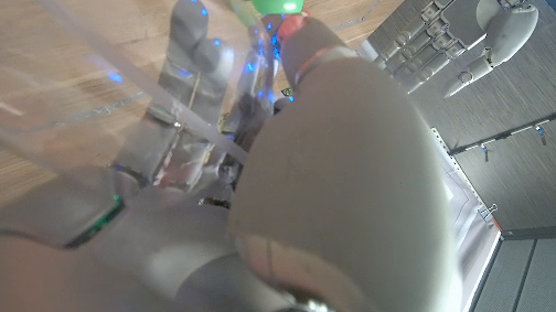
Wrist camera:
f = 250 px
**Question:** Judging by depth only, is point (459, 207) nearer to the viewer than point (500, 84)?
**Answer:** yes

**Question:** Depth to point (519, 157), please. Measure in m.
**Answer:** 1.75 metres

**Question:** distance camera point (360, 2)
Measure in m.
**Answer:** 0.63 metres

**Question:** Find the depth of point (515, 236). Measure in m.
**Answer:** 1.95 metres

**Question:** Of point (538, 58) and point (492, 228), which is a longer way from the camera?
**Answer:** point (538, 58)

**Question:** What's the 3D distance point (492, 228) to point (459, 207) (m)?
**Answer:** 0.15 metres

